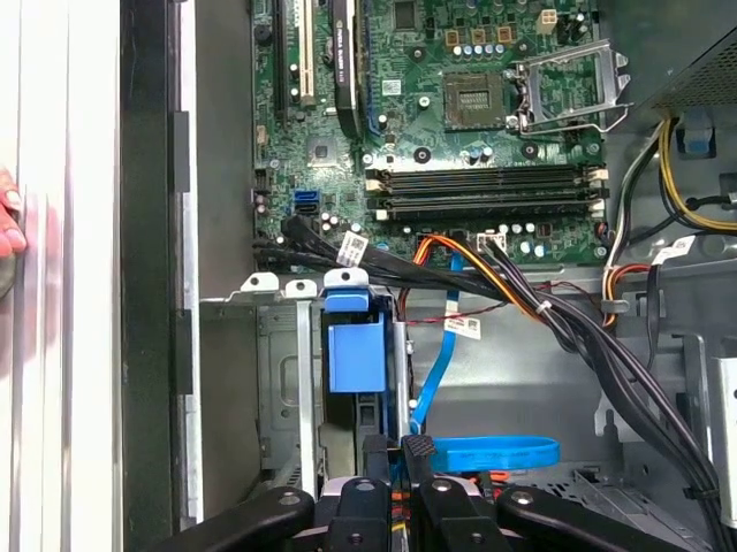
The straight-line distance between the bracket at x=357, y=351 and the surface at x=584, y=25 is 29.9 centimeters.
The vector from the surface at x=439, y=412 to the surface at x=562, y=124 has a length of 22.2 centimeters.
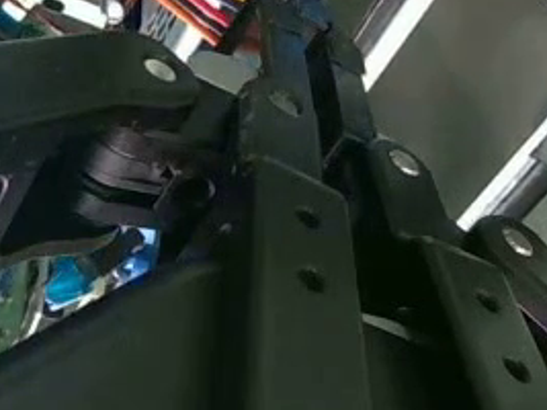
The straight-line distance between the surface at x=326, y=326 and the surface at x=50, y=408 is 2.6 centimeters.
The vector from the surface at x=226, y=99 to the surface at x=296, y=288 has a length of 4.6 centimeters.
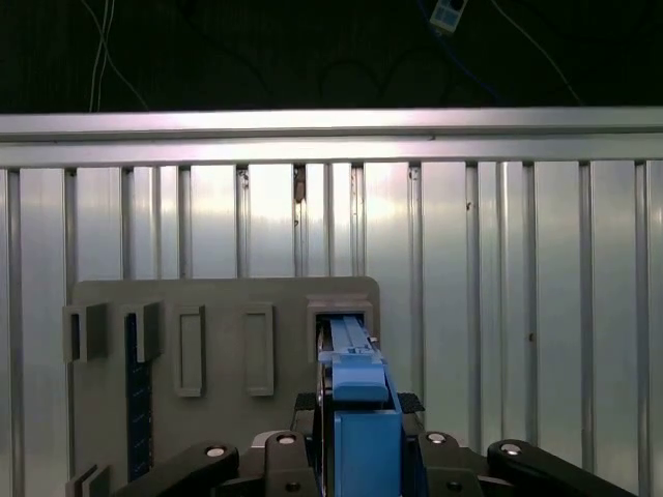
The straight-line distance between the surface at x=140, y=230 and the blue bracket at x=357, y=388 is 21.9 centimeters.
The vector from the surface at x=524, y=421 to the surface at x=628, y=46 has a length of 130.1 centimeters.
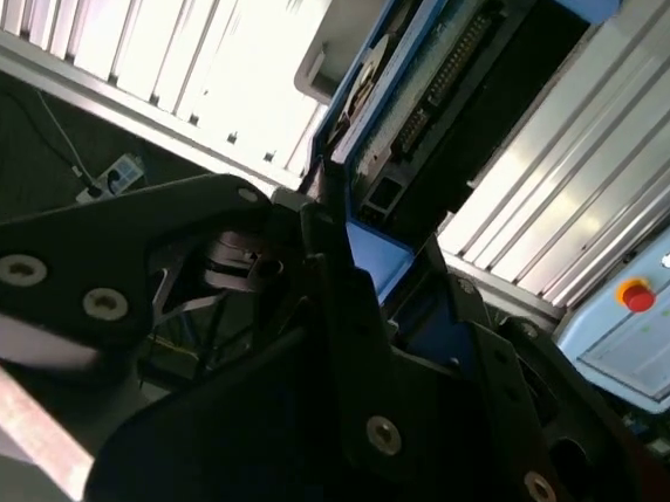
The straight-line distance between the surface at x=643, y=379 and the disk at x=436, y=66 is 63.9 centimeters.
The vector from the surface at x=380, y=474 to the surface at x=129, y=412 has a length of 3.6 centimeters.
